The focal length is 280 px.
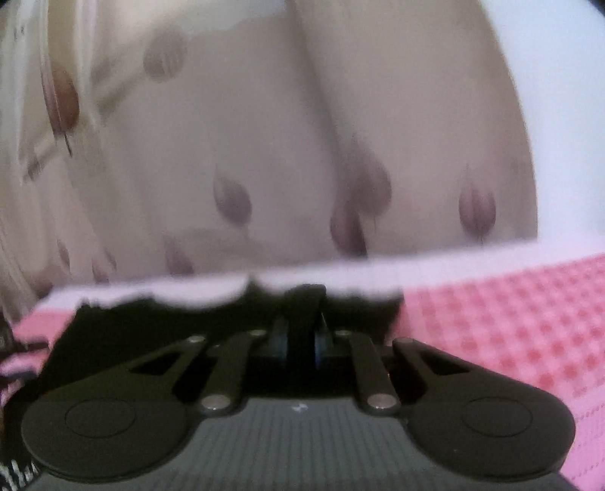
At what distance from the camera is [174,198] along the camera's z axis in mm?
345

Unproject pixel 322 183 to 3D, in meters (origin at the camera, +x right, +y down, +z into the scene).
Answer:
(0.026, -0.081, 0.303)

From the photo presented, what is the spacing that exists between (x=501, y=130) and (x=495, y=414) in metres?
0.309

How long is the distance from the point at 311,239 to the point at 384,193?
0.342 feet

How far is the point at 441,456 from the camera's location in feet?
0.125

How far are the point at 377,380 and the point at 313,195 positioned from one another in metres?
0.267

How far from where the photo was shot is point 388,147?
24.1 centimetres

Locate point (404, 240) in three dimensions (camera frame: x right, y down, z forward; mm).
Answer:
(115, -19, 293)

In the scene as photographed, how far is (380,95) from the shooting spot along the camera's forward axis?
0.223 meters

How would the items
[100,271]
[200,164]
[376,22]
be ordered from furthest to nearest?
[100,271] → [200,164] → [376,22]

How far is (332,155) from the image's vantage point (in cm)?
28.6

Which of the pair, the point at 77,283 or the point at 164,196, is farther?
the point at 77,283

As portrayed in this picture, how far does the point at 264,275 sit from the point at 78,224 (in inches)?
14.48

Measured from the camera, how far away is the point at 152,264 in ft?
1.304

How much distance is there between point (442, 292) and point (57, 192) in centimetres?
62.0

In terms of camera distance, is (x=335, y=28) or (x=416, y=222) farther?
(x=416, y=222)

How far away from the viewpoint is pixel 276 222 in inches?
13.16

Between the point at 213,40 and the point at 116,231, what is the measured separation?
316mm

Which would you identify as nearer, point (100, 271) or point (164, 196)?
point (164, 196)

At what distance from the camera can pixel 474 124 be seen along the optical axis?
0.764 feet

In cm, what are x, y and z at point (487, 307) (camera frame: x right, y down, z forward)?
(15.1, 4.0, 18.7)

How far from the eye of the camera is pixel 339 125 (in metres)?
0.248

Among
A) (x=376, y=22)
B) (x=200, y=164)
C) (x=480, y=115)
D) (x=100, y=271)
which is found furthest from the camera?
(x=100, y=271)
